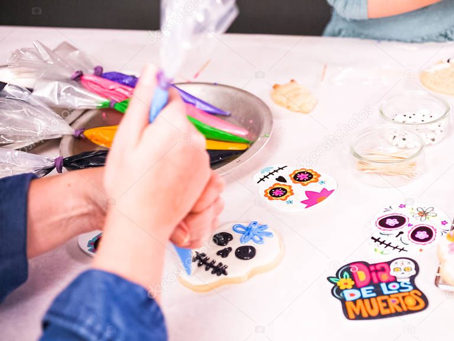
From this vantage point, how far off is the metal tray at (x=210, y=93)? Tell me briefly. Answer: Roughly 97.8 cm.
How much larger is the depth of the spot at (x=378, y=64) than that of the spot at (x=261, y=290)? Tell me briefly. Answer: About 27.3 cm.
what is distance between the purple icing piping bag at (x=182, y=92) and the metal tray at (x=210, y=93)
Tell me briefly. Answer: It comes to 4.5 cm.
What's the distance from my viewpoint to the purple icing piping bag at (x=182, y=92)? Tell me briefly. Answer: Maybe 94.0 cm.
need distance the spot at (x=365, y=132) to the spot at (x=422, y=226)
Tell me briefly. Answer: 14.3 cm or so.
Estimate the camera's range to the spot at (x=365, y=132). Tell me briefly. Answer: I'd say 88.6 cm.
